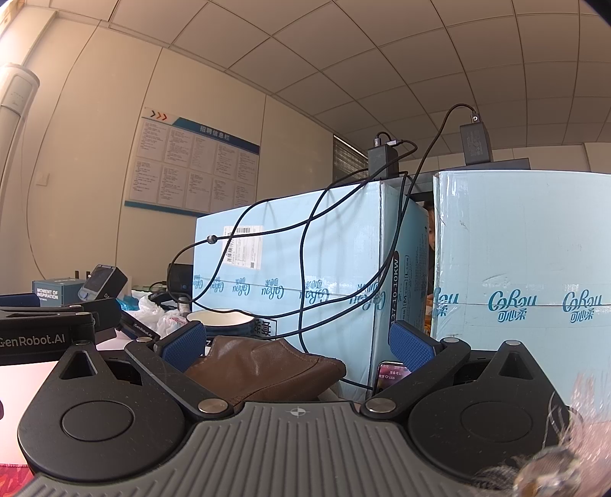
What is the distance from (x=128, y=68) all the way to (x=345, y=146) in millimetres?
2800

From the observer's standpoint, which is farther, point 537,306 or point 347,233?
point 347,233

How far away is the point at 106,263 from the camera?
1.53 meters

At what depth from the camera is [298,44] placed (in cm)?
178.7

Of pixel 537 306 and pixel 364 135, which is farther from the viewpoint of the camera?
pixel 364 135

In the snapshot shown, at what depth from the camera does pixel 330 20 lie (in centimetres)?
148.4

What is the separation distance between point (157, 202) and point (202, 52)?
131.3 centimetres

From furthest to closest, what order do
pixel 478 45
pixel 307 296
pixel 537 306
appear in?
pixel 478 45
pixel 307 296
pixel 537 306

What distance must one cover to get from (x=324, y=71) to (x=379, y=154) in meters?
2.24

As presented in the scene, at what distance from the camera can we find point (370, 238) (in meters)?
0.32

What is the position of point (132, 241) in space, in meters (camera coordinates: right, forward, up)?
(-1.084, 1.662, 0.091)

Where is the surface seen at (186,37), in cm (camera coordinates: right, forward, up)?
(-85.1, 160.7, 168.0)

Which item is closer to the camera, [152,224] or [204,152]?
[152,224]

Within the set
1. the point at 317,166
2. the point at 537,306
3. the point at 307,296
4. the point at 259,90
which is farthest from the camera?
the point at 317,166

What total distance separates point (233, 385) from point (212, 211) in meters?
2.03

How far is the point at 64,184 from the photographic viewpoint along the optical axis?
1289 mm

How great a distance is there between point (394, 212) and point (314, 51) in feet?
7.24

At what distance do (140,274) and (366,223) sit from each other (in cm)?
179.0

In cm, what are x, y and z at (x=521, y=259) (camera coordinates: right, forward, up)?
(21.6, 21.2, -0.4)

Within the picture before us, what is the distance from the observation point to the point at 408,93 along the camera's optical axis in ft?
7.56

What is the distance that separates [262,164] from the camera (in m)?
2.52

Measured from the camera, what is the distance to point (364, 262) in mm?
324

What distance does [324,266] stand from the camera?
1.200ft
